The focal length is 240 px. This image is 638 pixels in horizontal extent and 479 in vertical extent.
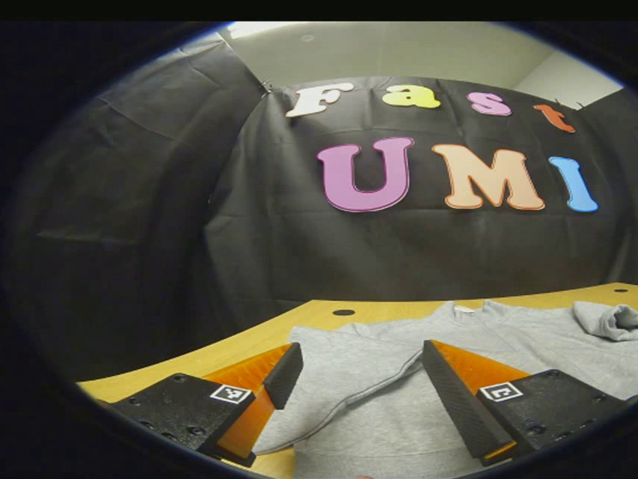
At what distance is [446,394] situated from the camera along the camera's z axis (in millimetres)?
77

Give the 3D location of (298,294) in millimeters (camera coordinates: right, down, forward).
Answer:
(-64, 185, 701)

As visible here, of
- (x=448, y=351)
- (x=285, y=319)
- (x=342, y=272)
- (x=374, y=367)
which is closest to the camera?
(x=448, y=351)

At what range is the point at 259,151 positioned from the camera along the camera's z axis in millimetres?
787

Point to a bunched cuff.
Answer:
(622, 321)

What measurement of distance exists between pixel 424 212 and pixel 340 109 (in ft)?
1.686

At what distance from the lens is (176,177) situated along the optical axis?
0.579 meters

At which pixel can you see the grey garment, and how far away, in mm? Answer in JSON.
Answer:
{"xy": [484, 341], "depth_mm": 229}

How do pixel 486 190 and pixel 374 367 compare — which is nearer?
pixel 374 367

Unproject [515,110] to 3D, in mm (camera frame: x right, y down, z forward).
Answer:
(729, -621, 570)

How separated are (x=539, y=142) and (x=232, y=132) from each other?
3.712ft

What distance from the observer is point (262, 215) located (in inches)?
29.21

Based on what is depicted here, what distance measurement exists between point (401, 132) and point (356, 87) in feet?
1.047

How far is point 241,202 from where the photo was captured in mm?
732

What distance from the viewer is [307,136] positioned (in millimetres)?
750

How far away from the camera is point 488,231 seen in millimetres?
554

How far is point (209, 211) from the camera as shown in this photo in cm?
72.4

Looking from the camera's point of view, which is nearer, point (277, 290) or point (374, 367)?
point (374, 367)

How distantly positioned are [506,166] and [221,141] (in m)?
0.948
